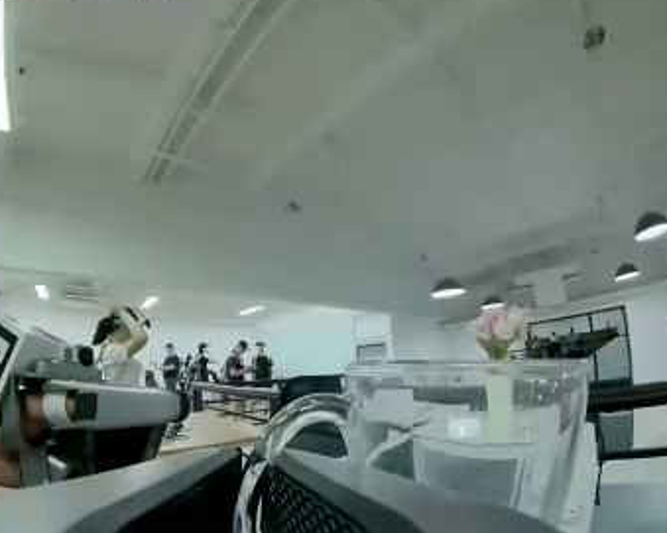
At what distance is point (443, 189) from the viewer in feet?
14.29

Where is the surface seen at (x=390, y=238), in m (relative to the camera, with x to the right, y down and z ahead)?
(1.025, -0.496, 5.487)

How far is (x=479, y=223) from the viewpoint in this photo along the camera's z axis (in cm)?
524.1

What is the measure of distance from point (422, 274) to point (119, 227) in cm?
563.3

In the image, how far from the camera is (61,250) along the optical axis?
2267 millimetres

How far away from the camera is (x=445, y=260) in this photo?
20.835ft

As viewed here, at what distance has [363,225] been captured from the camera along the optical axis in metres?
5.10

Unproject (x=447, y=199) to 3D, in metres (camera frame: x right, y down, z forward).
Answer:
(1.735, -1.014, 4.571)

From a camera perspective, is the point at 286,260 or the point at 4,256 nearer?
the point at 4,256

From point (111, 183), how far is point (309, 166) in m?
2.36

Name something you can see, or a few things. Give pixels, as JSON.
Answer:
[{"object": "cup", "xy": [473, 431]}]

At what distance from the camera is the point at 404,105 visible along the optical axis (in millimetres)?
2959

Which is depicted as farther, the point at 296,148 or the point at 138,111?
the point at 296,148

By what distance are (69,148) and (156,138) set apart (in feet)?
3.42

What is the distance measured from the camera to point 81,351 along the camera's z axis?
0.674 feet

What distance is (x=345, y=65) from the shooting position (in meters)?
2.46

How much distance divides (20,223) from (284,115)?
2966 mm

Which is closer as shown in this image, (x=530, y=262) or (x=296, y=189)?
(x=296, y=189)
